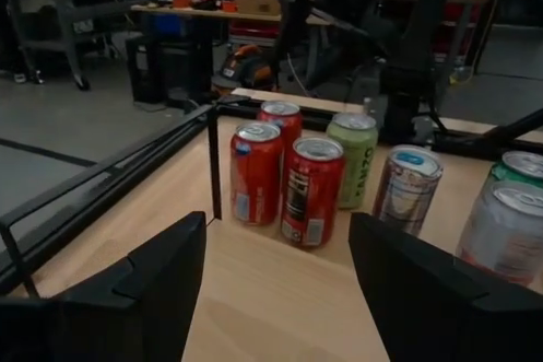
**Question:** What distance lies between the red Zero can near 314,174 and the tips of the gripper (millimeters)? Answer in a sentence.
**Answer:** It's 268 mm.

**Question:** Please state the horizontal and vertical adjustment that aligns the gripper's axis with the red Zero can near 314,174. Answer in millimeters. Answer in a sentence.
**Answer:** Move 57 mm right and 77 mm down.

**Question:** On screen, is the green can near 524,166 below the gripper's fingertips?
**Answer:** No.

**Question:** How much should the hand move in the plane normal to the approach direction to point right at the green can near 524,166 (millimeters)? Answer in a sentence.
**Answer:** It's 268 mm right and 64 mm down in the gripper's frame.

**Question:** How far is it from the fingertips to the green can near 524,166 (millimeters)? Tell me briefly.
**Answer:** Close to 365 mm.

